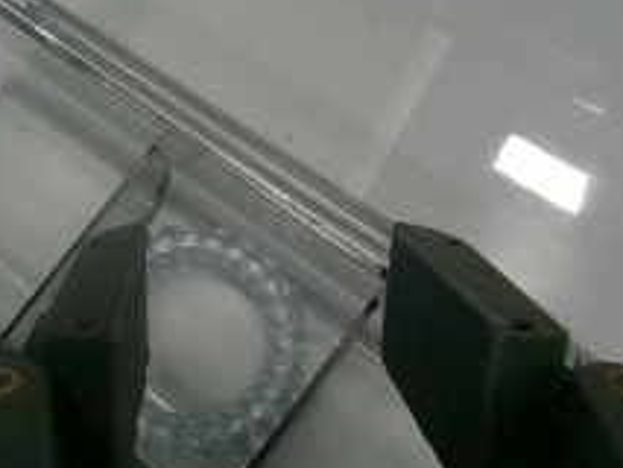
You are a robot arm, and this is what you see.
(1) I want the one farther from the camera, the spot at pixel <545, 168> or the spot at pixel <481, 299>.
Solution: the spot at pixel <545, 168>
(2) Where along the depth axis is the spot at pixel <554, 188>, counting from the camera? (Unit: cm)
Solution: 16.3 centimetres
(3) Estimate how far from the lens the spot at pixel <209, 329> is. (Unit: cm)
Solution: 15.3 centimetres
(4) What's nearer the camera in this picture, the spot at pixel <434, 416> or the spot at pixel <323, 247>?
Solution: the spot at pixel <434, 416>
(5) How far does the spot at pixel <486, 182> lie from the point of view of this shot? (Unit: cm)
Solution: 16.4 centimetres
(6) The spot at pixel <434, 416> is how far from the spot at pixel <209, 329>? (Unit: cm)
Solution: 7.4 centimetres
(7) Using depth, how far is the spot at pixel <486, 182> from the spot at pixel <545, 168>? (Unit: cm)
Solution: 1.4 centimetres
